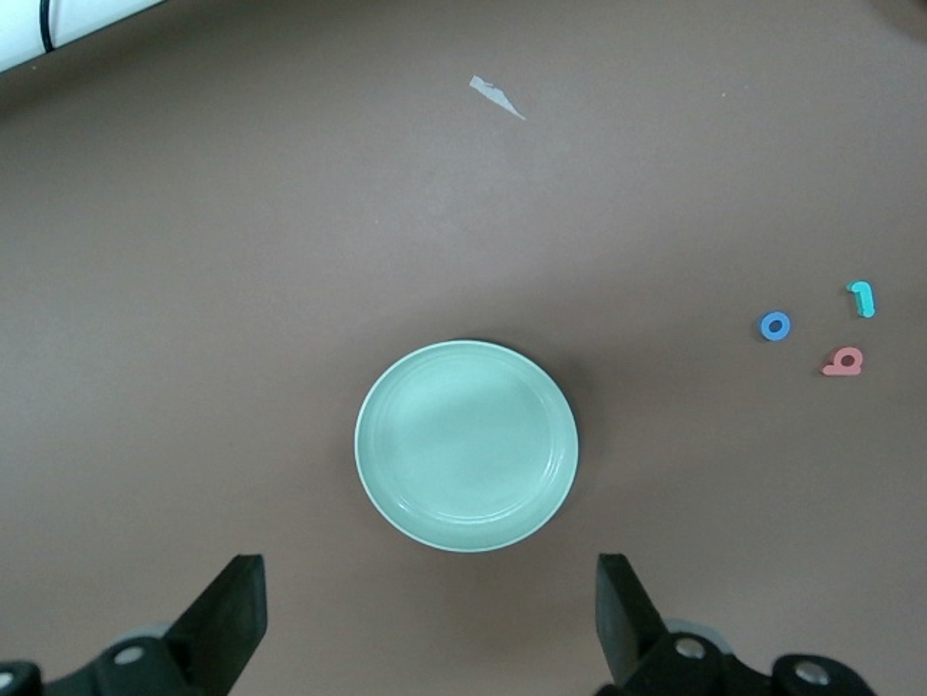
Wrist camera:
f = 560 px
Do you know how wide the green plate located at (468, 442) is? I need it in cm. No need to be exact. 20 centimetres.
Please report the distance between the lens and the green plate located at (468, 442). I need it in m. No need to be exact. 0.51 metres.
